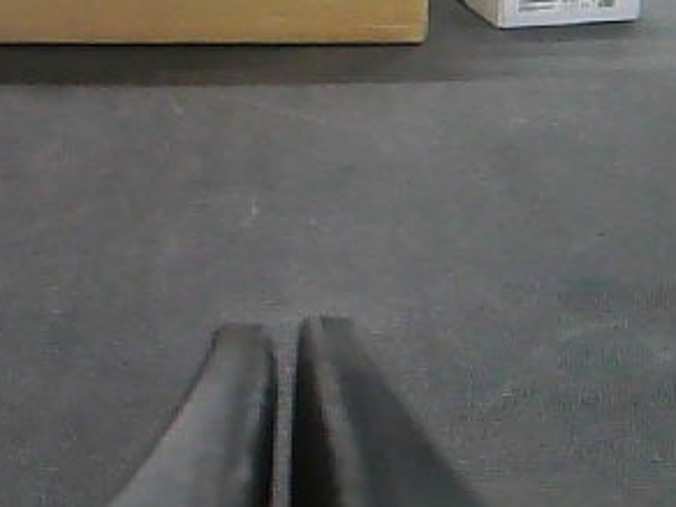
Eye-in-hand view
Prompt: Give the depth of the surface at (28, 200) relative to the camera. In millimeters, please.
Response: 673 mm

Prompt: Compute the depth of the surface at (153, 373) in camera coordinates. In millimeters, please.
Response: 496 mm

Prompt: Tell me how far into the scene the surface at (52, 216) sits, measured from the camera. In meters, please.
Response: 0.651 m

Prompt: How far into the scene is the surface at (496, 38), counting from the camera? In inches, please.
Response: 40.2 in

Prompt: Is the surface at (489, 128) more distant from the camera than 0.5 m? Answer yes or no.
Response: yes

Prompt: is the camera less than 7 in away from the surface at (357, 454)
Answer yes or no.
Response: yes

